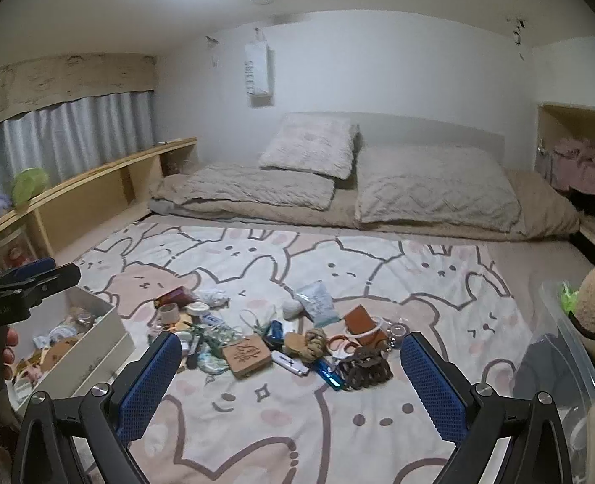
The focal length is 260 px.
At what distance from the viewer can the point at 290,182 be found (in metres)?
1.006

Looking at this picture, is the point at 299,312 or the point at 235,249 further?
the point at 235,249

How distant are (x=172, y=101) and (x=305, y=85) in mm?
818

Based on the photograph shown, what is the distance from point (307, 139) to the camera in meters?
1.032

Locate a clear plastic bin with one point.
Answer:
(584,373)

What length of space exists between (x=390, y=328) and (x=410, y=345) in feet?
1.296

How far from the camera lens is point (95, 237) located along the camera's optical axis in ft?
2.841

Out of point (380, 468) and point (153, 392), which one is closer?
point (153, 392)

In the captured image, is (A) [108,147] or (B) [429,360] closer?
(B) [429,360]

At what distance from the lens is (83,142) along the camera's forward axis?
2.924 feet

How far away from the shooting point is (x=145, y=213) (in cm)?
107.9

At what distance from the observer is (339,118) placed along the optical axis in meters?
1.096

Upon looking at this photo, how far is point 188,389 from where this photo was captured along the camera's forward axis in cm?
36.1

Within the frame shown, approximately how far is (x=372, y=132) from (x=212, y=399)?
1222 millimetres

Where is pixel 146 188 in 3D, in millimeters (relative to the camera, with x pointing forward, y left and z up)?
(1193, 792, 294)

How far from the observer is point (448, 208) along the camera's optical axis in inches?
31.66

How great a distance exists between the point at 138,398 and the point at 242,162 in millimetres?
1166

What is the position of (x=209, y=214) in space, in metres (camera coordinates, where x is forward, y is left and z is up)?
(1.019, 0.360, 0.114)
